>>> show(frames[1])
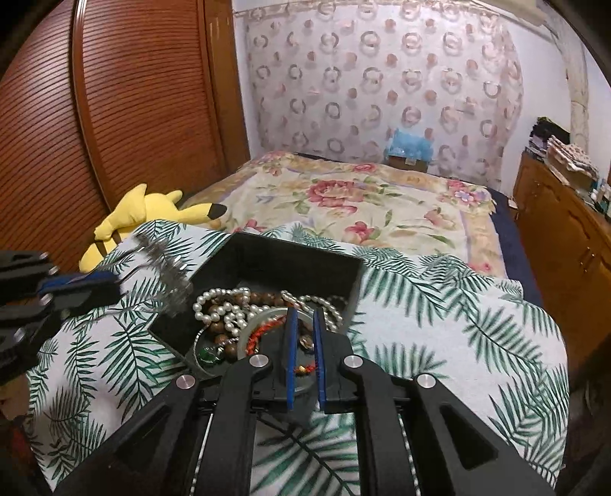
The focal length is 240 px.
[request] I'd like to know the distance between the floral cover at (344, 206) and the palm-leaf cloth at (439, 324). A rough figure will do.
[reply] Estimated: 78 centimetres.
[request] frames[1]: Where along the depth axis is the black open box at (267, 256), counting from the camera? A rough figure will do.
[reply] I'd estimate 22 centimetres.
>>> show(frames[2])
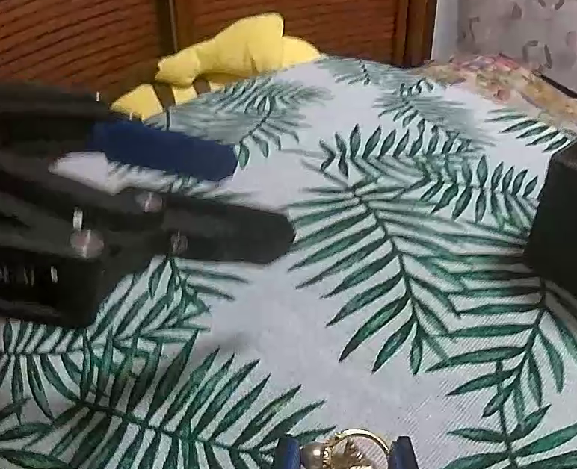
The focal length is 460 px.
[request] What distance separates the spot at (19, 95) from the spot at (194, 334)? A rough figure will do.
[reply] It comes to 12 centimetres.
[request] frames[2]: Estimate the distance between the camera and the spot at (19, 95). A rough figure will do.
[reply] It's roughly 15 centimetres from the lens.
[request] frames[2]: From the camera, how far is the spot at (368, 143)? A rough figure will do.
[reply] Looks like 29 centimetres.
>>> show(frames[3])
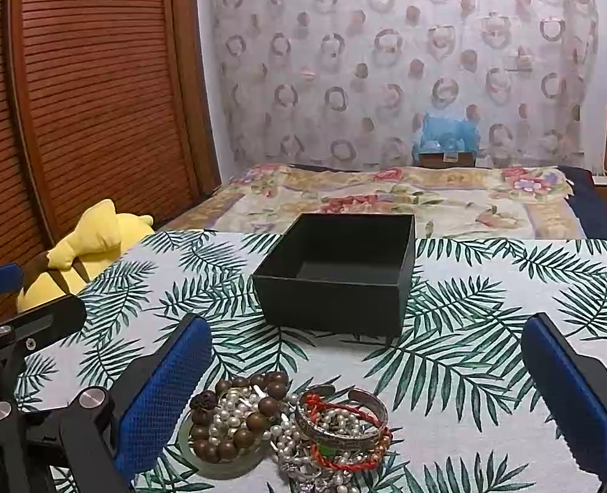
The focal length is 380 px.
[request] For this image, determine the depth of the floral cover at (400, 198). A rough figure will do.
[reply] It's about 129 centimetres away.
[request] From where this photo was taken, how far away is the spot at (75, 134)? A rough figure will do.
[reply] About 95 centimetres from the camera.
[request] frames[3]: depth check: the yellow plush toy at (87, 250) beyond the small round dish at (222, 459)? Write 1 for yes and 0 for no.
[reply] 1
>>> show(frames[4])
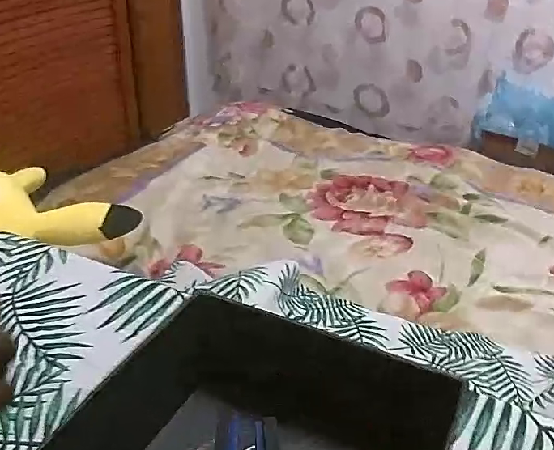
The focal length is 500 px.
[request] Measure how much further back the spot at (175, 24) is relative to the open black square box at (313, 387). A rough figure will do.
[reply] The spot at (175, 24) is farther by 194 centimetres.
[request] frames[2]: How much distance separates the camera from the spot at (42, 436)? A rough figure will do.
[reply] I'd say 14 centimetres.
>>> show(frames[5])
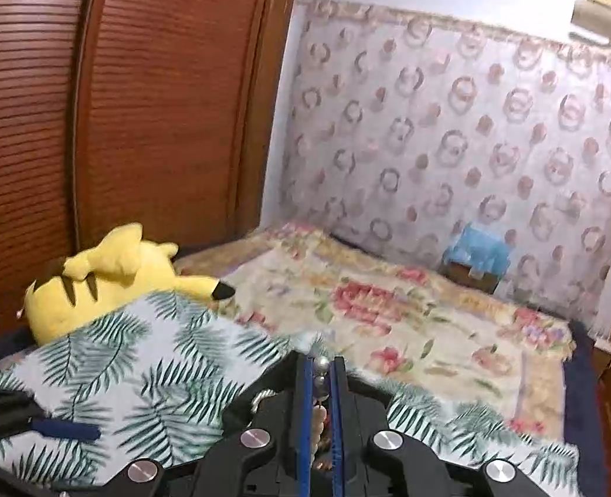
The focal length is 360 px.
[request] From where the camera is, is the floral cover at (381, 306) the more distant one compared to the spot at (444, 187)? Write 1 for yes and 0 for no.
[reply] 0
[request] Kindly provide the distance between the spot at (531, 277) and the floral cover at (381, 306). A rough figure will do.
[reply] My estimate is 119 centimetres.
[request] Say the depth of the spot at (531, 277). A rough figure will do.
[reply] Its depth is about 179 centimetres.
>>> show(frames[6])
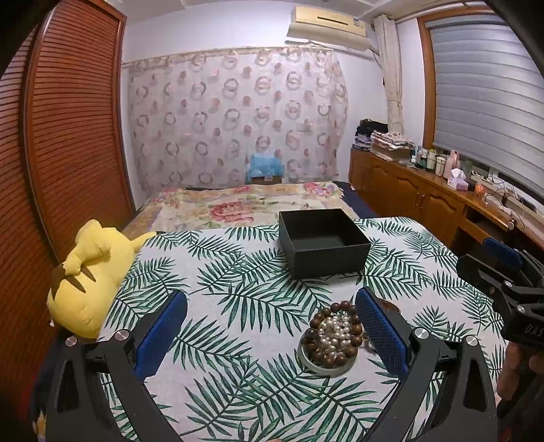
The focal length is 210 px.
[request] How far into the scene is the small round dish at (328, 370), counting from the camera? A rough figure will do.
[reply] Close to 19 centimetres.
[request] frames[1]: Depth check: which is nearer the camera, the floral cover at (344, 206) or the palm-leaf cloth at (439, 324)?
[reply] It's the palm-leaf cloth.
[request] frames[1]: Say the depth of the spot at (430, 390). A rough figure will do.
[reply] That's 6 centimetres.
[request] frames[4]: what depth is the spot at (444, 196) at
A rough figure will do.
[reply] 108 centimetres, roughly.
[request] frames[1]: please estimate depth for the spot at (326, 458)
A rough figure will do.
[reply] Roughly 12 centimetres from the viewpoint.
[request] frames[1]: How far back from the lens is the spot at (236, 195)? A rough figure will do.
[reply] Its depth is about 98 centimetres.
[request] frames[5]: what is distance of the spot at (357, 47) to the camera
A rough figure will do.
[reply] Depth: 202 centimetres.
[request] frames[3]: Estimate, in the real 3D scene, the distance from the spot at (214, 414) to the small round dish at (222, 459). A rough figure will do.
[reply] Best guess: 4 centimetres.
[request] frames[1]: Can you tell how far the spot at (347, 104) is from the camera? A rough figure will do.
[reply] I'd estimate 158 centimetres.
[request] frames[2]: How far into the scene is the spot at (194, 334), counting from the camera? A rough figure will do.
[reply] Roughly 17 centimetres.
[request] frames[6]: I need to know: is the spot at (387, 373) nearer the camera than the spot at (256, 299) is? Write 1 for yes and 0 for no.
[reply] 1
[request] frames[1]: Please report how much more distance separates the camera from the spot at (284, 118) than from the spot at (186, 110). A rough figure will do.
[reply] Estimated 97 centimetres.
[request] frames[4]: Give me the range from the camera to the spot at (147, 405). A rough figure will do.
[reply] That's 21 centimetres.
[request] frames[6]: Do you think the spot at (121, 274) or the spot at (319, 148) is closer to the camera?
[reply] The spot at (121, 274) is nearer.
